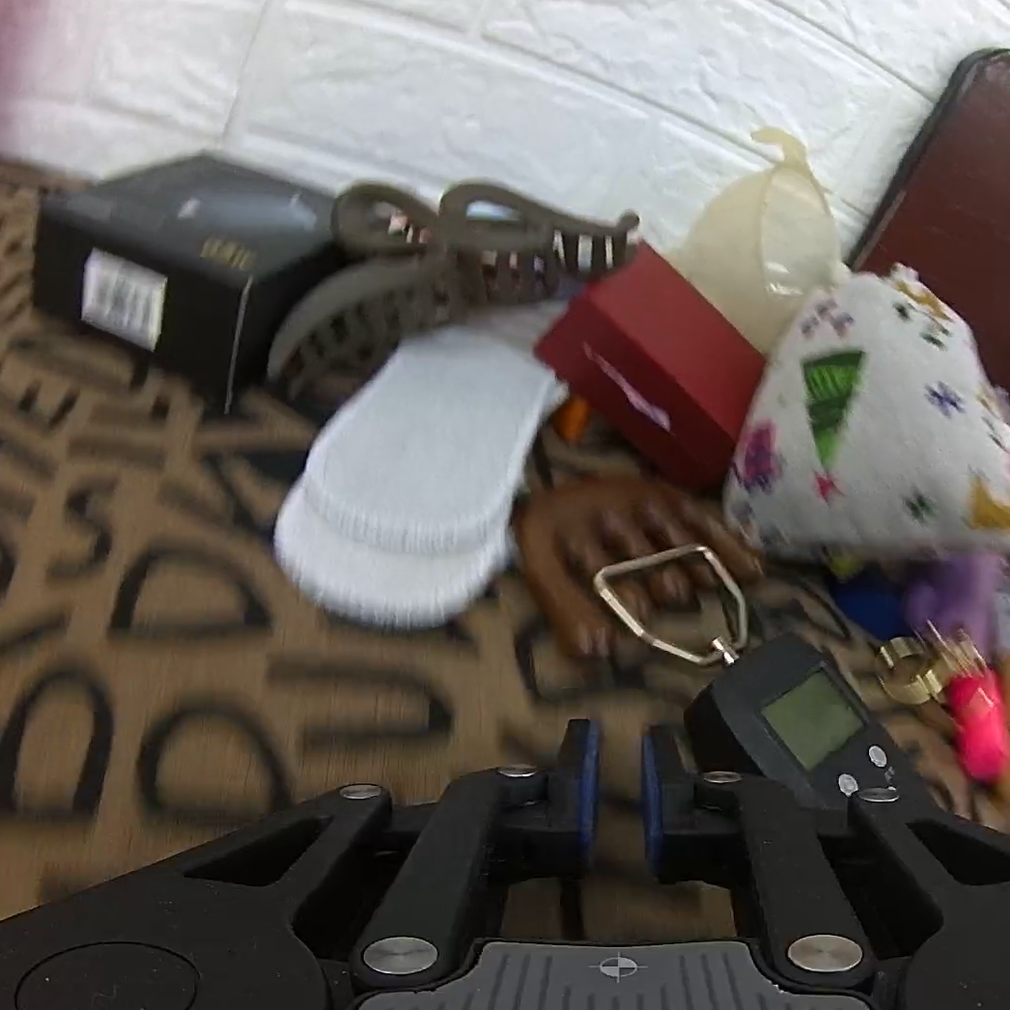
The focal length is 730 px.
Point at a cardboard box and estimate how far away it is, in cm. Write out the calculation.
Location: (639, 346)
Opposite edges: (583, 292), (737, 438)
Size in the image = sqrt((737 - 583)^2 + (438 - 292)^2) = 212 px
Actual size ≈ 7.3 cm
Distance = focal length * actual size / size in the image = 730 * 7.3 / 212 = 25.1 cm
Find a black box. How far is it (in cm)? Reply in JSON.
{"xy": [188, 259], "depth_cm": 17.2}
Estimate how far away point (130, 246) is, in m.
0.170
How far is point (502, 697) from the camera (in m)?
0.168
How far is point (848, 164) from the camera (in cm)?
31.3
